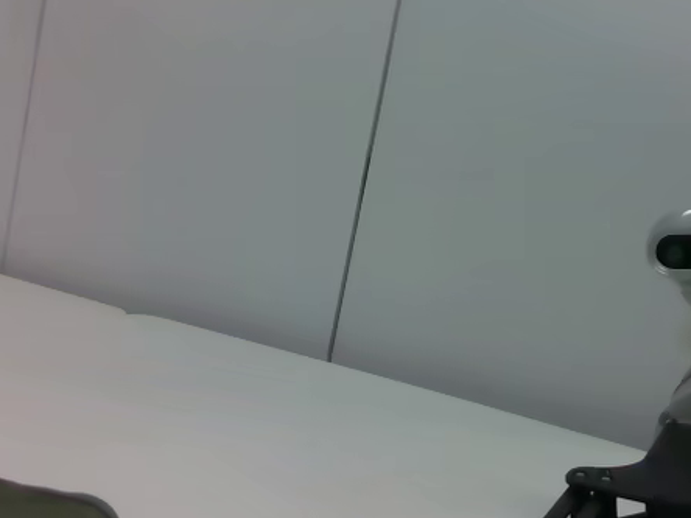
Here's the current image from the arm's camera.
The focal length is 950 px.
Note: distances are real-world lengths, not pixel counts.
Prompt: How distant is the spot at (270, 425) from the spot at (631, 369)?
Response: 350 mm

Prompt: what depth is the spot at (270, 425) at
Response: 692 mm

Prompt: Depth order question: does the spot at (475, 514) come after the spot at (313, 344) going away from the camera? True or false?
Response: false

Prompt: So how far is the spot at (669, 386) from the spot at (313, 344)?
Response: 339 mm

